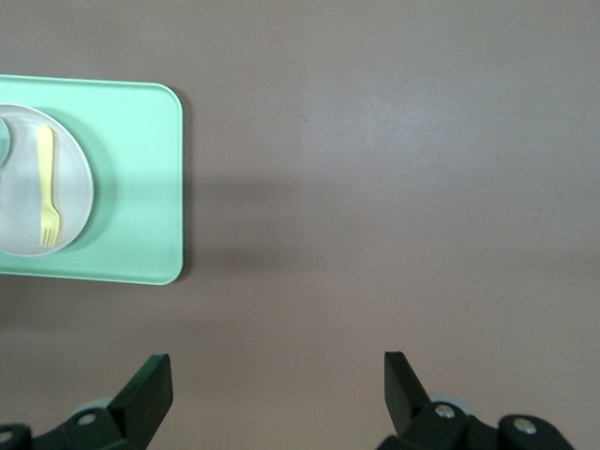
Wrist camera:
How far would the fingers have to move in a straight line to touch the tray near (126, 126) (cm)? Answer in a sentence. -> Distance is 42.1 centimeters.
